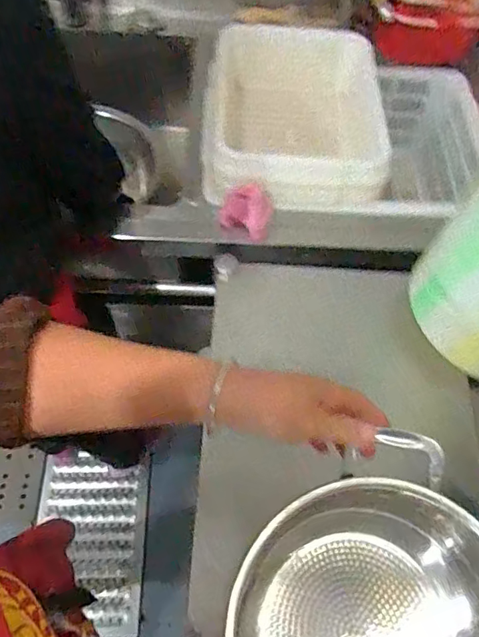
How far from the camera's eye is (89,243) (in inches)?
34.97

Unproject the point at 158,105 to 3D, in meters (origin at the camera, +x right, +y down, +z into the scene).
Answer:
(-0.184, -0.483, 1.147)

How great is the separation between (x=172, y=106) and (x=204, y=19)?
0.190 metres

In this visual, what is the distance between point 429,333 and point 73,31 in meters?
0.957

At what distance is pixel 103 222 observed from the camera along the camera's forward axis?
85.7 cm

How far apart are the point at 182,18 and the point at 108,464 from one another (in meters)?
1.121

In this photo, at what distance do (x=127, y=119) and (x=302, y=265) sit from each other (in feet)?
1.962

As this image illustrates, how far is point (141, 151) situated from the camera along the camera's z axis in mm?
1204

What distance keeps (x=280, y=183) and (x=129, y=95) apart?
1.823 feet

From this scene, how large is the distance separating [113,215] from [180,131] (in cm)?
43.1

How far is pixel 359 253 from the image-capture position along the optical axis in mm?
836

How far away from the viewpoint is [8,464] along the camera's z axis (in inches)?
52.65

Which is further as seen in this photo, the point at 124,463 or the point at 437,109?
the point at 124,463

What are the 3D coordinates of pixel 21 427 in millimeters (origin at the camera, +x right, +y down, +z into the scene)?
(-155, 78, 348)

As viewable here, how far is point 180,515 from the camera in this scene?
4.224 ft

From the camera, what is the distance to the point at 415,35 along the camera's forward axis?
3.404 feet

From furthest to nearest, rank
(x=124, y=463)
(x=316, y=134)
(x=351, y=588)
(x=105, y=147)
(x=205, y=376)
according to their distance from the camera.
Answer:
(x=124, y=463), (x=316, y=134), (x=105, y=147), (x=351, y=588), (x=205, y=376)

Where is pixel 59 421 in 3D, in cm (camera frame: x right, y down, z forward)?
(-13.3, 7.6, 36.1)

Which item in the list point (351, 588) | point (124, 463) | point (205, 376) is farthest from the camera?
point (124, 463)

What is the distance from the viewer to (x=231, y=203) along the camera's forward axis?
81.8cm

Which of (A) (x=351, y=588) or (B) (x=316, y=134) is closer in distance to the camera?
(A) (x=351, y=588)

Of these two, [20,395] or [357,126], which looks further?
[357,126]

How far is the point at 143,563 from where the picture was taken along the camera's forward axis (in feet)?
4.057
